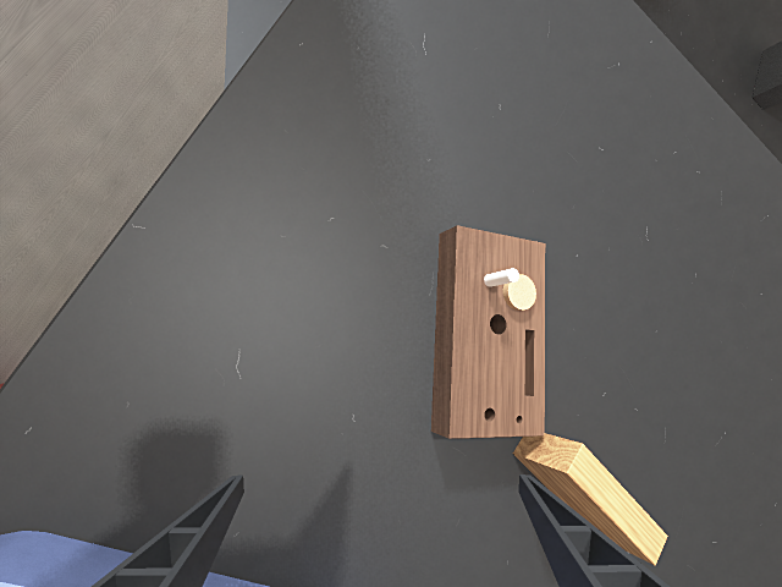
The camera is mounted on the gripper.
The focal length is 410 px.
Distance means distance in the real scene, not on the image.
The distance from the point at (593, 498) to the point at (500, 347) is 13.3 centimeters.
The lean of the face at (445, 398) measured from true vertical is 2°.
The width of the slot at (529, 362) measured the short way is 1.0 centimeters.
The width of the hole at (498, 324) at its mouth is 1.7 centimeters.
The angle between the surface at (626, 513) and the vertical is 90°.
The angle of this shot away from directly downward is 24°.
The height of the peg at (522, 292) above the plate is 0.7 centimeters.
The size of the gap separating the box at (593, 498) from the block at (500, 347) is 0.5 centimeters.
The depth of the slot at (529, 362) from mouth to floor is 1.1 centimeters.
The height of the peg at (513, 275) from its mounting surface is 3.0 centimeters.
